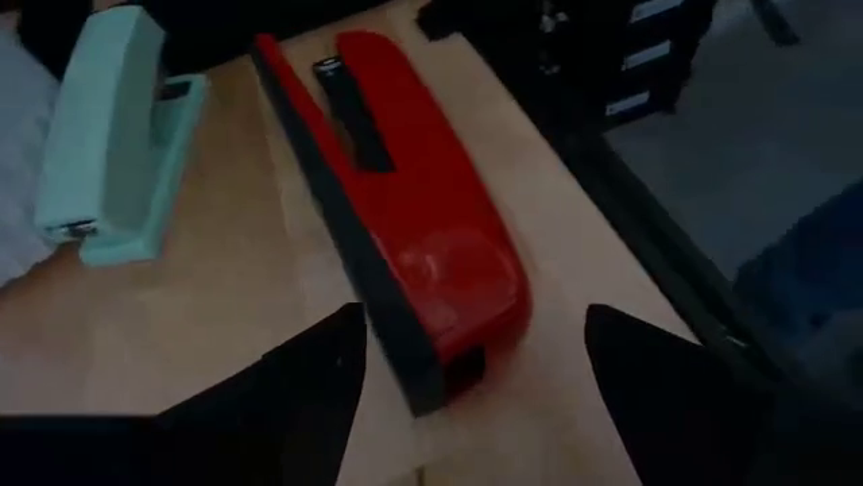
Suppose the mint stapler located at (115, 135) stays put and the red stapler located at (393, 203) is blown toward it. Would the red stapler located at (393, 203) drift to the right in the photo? no
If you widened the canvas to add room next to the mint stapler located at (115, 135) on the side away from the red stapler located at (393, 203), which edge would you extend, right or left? left
